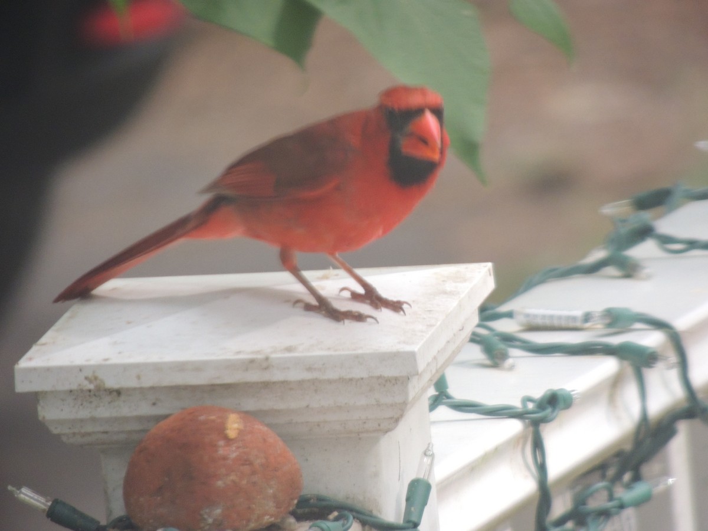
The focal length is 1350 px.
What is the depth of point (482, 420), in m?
0.721
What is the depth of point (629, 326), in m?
0.835
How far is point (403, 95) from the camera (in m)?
0.579
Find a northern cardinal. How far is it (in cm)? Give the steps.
Position in the image: (315, 193)
Endpoints: (54, 301), (448, 139)
Size in pixels = √((448 − 54)² + (301 − 139)²) = 426 px
Actual size ≈ 19.0 cm
Depth = focal length × actual size / size in pixels = 1350 × 19.0 / 426 = 60.2 cm
